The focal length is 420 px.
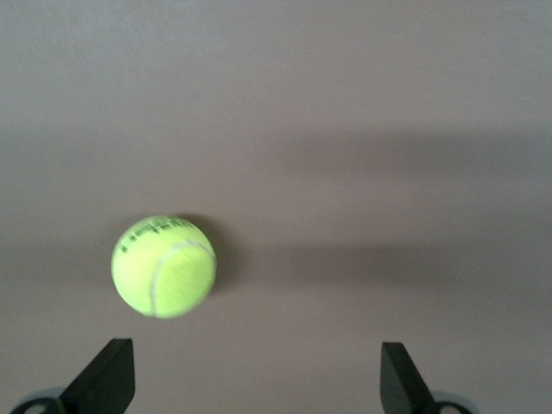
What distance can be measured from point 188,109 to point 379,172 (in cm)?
14.7

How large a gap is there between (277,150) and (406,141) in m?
0.094

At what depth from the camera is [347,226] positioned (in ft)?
1.068

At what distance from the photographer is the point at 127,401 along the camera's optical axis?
149mm

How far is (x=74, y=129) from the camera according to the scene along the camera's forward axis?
31.1 centimetres

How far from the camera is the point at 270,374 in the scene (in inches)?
14.52

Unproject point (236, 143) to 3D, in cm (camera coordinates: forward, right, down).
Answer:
(30.9, -2.9, -4.6)

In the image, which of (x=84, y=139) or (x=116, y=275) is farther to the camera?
(x=84, y=139)

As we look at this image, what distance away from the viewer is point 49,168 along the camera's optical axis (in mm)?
321

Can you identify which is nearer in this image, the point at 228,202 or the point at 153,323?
the point at 228,202

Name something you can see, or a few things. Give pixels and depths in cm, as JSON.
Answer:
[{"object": "tennis ball", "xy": [165, 264], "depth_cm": 28.3}]

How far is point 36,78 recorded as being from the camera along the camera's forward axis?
0.988 ft

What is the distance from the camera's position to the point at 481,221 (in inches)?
12.58

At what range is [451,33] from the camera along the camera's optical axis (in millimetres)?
280

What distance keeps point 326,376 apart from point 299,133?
21.1 cm

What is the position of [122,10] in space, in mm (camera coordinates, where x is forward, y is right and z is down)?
(285, -104, -134)

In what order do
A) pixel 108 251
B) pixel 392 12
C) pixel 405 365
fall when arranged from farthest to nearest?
pixel 108 251 → pixel 392 12 → pixel 405 365

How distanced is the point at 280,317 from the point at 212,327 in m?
0.058
